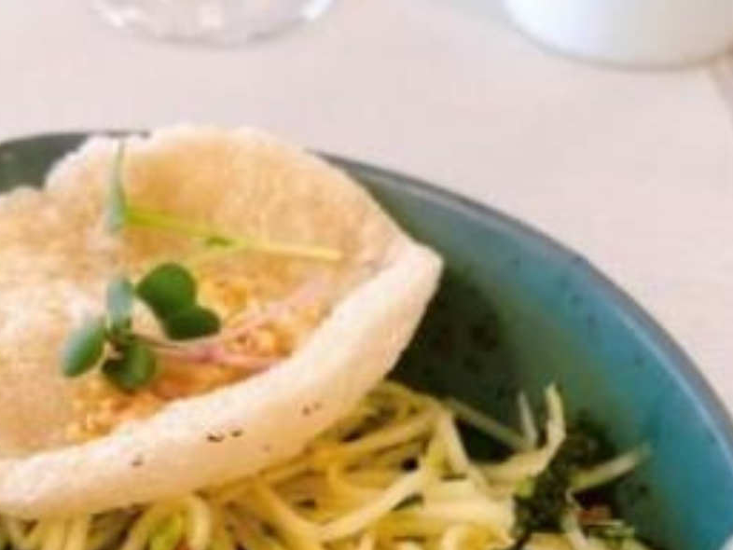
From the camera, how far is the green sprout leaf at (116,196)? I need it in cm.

The green sprout leaf at (116,196) sits about 43.7 cm away.

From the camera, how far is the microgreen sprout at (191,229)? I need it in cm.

The microgreen sprout at (191,229) sits about 44.2 cm away.

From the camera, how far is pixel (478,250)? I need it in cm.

Pixel (478,250) sits about 45.1 cm away.

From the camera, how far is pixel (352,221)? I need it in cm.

Pixel (352,221) sits about 44.7 cm away.

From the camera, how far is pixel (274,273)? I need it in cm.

Pixel (274,273) sits about 44.6 cm away.

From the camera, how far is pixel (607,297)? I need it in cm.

Pixel (607,297) sits about 43.8 cm away.

